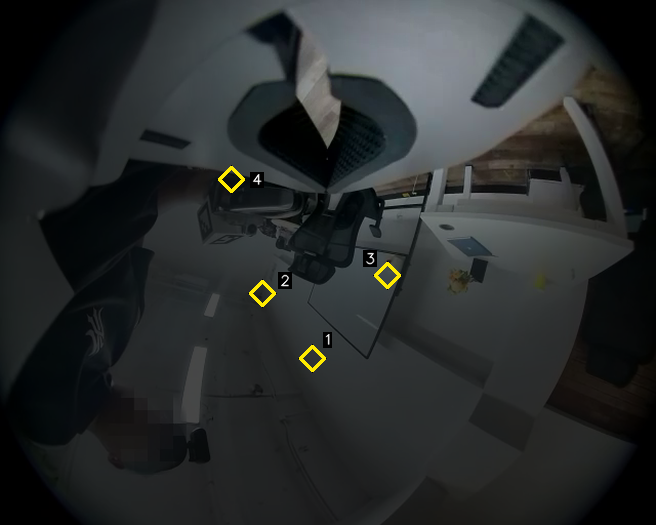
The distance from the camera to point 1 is two hundred three centimetres.
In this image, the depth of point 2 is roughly five hundred thirty-four centimetres.
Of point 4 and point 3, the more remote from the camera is point 3.
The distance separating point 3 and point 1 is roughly one hundred sixty-seven centimetres.
